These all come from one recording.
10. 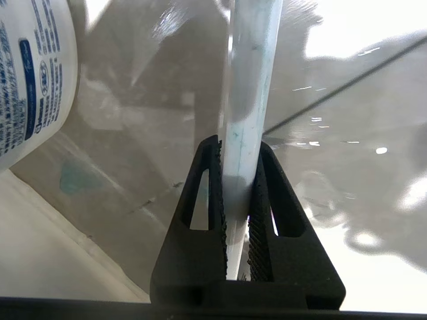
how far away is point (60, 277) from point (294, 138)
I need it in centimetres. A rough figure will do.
15
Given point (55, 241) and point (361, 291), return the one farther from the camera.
point (361, 291)
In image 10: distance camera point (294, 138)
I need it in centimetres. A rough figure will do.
15
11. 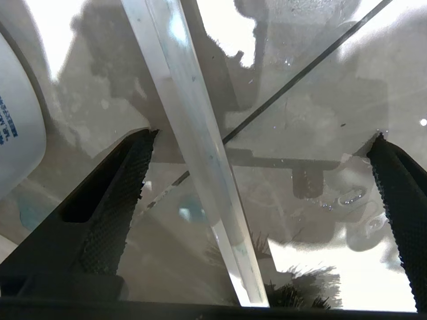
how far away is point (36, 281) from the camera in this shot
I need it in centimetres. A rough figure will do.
6
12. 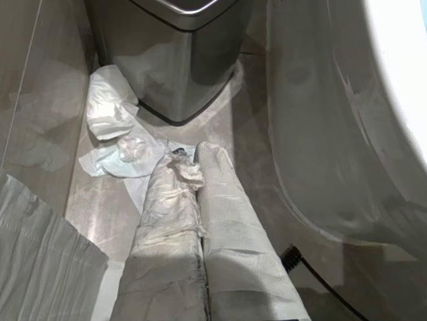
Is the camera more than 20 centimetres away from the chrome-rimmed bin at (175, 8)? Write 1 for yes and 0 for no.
1
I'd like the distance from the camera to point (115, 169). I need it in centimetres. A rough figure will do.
74
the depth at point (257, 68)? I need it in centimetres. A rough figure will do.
88
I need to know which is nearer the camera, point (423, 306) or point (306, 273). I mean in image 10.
point (306, 273)
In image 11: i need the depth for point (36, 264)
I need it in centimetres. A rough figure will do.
7
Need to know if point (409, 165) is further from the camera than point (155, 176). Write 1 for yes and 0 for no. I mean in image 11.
0
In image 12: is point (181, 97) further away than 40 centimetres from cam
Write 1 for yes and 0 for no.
1
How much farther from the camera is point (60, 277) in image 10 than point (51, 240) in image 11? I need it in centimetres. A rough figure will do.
9
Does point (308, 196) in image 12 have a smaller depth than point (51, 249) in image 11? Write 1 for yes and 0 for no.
0
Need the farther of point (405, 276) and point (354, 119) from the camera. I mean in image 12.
point (405, 276)
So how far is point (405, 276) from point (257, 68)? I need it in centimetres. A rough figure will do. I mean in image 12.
46
